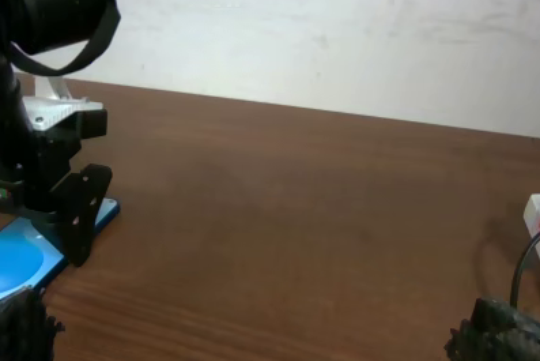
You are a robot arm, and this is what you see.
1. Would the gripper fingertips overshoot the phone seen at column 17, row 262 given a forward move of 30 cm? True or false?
True.
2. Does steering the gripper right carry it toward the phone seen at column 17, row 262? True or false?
False.
